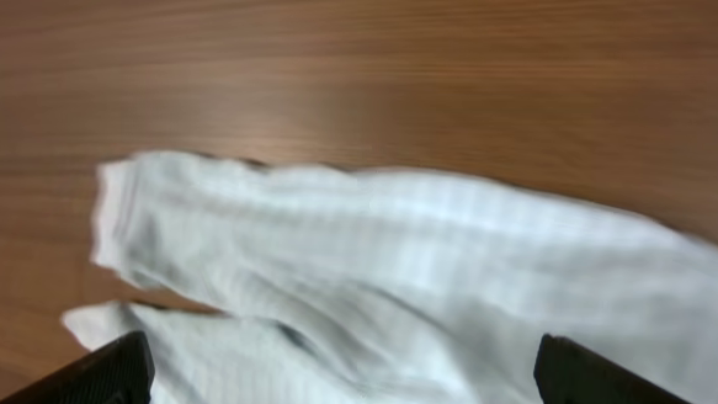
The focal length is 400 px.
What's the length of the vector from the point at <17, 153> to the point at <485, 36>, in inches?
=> They're about 11.8 inches apart.
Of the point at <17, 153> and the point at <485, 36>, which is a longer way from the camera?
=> The point at <17, 153>, it's more distant.
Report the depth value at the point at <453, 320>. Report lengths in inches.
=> The camera is 7.1 inches from the point at <453, 320>.
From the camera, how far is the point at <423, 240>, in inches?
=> Roughly 7.2 inches.
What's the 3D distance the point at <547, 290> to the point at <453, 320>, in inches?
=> Estimated: 1.6 inches.
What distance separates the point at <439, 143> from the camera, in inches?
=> The camera is 6.9 inches from the point at <439, 143>.
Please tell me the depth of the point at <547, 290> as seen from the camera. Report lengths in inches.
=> I'd estimate 6.6 inches.
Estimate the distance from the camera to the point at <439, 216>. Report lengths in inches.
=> Approximately 7.0 inches.
